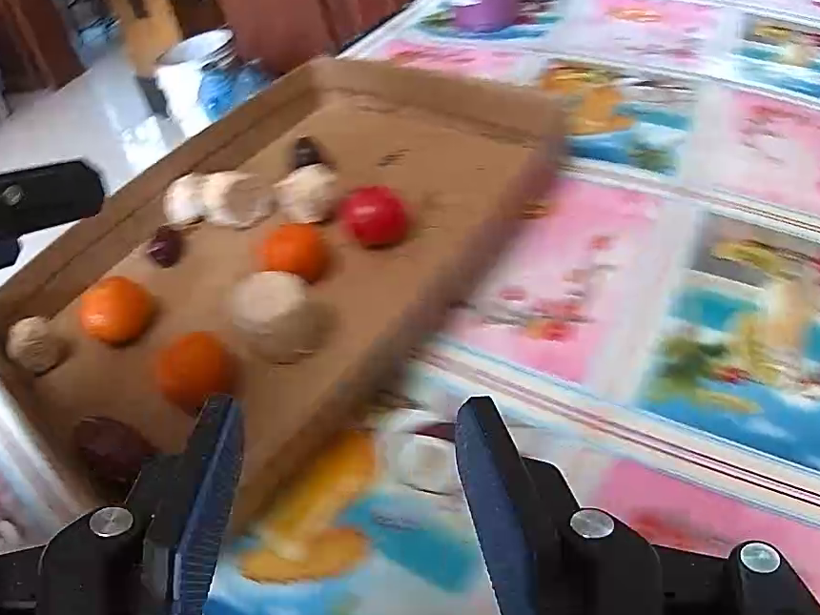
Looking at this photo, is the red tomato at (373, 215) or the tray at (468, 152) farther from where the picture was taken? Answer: Farther: the tray
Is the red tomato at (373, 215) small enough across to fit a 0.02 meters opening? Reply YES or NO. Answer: NO.
